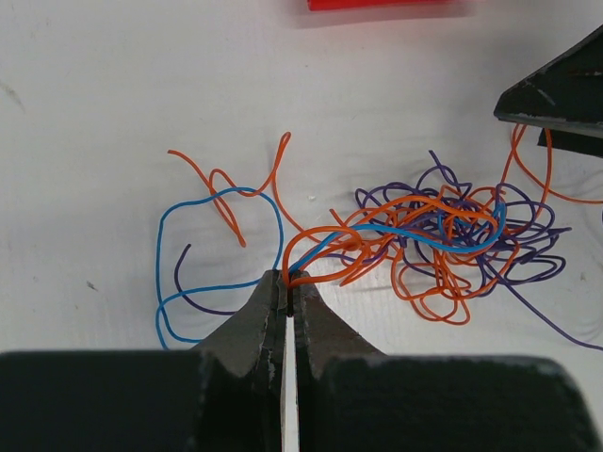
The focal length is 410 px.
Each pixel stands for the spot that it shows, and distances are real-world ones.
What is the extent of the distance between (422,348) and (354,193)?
0.10m

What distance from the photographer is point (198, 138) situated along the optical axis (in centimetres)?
23.8

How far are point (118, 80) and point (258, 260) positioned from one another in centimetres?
13.2

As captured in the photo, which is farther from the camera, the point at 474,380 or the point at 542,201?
the point at 542,201

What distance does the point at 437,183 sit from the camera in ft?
0.84

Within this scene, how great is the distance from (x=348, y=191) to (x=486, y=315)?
0.379 ft

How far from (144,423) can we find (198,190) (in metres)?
0.21

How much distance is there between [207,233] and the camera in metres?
0.23

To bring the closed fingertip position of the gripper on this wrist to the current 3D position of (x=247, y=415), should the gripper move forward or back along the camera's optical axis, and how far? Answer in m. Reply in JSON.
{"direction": "back", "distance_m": 0.099}

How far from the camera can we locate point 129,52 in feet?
0.78

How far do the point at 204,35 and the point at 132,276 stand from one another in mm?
148

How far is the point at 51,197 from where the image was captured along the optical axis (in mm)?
224

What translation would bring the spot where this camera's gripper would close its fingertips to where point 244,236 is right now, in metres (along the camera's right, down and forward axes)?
(-0.029, -0.014, 0.087)

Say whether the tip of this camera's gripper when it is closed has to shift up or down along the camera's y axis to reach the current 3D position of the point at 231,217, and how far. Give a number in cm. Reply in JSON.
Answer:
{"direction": "up", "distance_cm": 2.5}

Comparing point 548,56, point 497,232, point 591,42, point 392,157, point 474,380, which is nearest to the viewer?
point 474,380

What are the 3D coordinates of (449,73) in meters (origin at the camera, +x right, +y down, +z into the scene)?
(0.096, -0.098, 0.265)

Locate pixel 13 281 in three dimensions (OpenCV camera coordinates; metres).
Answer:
(-0.156, 0.030, 0.217)

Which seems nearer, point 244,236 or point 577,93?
point 577,93

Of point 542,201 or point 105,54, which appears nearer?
point 105,54

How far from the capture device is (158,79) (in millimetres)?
238

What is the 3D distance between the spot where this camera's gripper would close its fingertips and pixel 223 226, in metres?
0.10

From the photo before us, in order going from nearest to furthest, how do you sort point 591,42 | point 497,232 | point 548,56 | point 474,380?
point 474,380
point 591,42
point 497,232
point 548,56

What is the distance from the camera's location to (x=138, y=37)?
239 millimetres

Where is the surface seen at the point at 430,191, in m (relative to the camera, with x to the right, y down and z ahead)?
(0.080, -0.021, 0.255)

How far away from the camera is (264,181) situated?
24.1 cm

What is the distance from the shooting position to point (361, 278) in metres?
0.24
